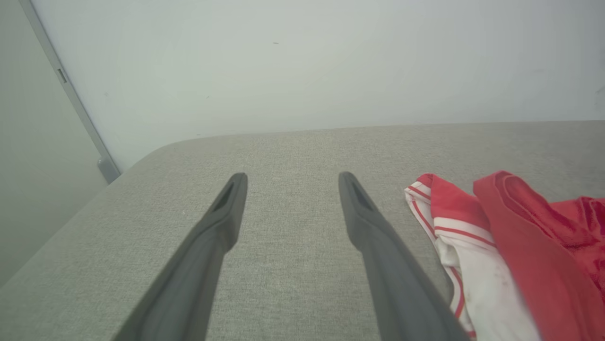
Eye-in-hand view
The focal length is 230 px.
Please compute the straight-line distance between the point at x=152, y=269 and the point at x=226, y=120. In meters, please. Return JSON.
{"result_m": 0.513}
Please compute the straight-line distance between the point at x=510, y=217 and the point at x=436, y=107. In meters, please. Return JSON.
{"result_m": 0.532}
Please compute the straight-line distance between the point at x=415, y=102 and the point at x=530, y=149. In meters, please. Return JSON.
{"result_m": 0.312}
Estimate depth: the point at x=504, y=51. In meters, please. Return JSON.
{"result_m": 0.541}
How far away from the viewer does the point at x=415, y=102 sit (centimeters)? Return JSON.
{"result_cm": 61.8}
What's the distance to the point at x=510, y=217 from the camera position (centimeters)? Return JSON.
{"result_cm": 16.9}
